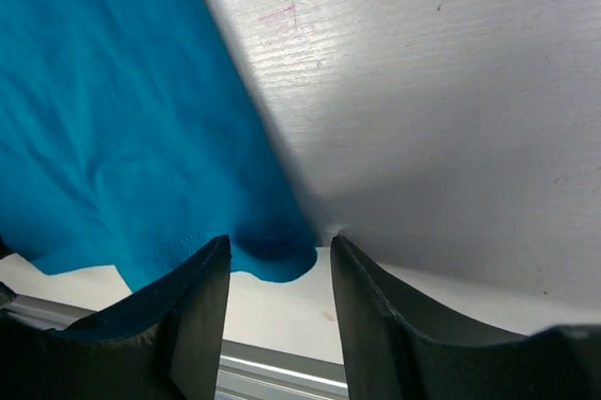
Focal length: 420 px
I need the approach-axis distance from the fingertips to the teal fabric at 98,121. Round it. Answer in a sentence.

Only counting the approach direction, the teal fabric at 98,121 is forward of the fingertip plane by 0.04m.

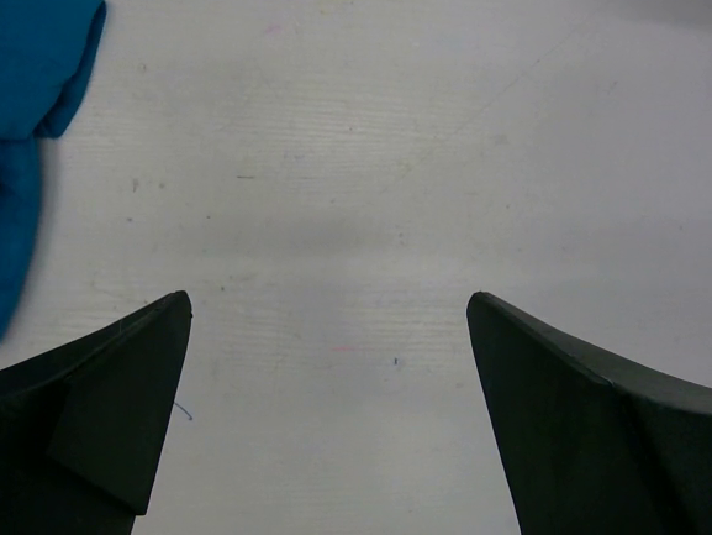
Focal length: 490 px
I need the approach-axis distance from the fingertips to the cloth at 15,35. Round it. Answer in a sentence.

Only counting the approach direction, the cloth at 15,35 is forward of the fingertip plane by 0.17m.

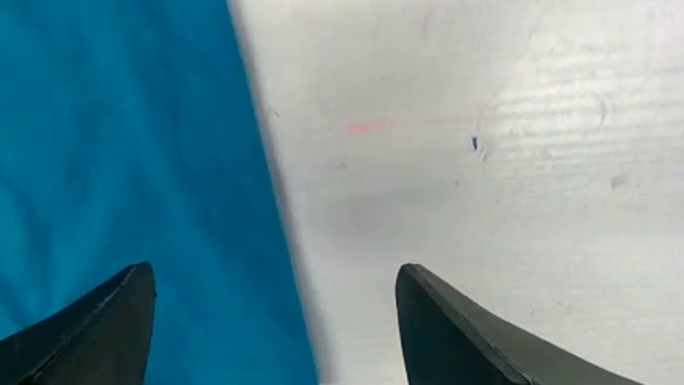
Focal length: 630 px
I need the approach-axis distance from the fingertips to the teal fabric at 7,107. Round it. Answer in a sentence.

Only counting the approach direction, the teal fabric at 7,107 is forward of the fingertip plane by 0.08m.

